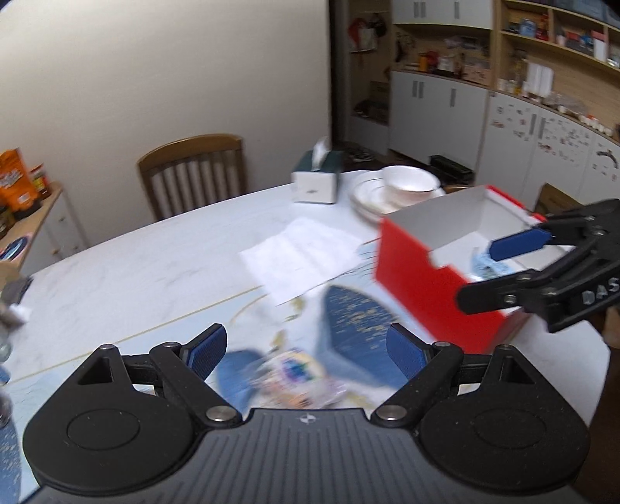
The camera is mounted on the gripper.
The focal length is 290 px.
1. What is the distance between the camera and the spot at [400, 73]? Measure in feet.
6.9
2. How much farther than the spot at [150, 68] is the spot at [423, 128] from the camera? Measure in feet.
4.4
3. From this vantage point, how far off is the spot at [486, 47]? Measure in feet.
5.0
4. What's the camera's distance to the spot at [535, 172]? Measure in feet.
4.6
5. What is the distance between the camera and the spot at [270, 271]? Measure in feet.
1.5
6. Work out how far the spot at [456, 110] is from the camera's viewpoint. Measure in feet.
5.9
7. So how far is the spot at [150, 68] from the spot at [535, 172]? Measure in feet.
7.2
